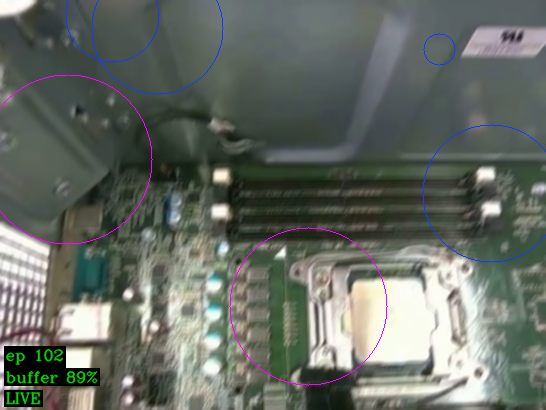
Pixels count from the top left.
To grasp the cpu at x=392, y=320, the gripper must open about 4.6 cm.
